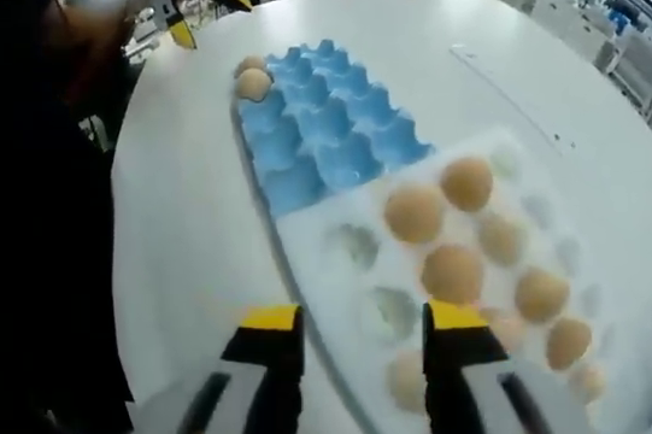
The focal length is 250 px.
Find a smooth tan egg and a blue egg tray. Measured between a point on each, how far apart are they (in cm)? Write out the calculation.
Smooth tan egg: at (415, 205), depth ≈ 16.8 cm
Blue egg tray: at (324, 133), depth ≈ 22.1 cm
Offset in the image plane ≈ 9.2 cm
Depth offset = 22.1 - 16.8 = 5.3 cm
Distance = √(offset in the image plane² + depth offset²) = √(9.2² + 5.3²) = 10.6 cm
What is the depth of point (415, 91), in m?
0.296
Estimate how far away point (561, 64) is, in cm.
41.9
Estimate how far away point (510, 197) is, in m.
0.185
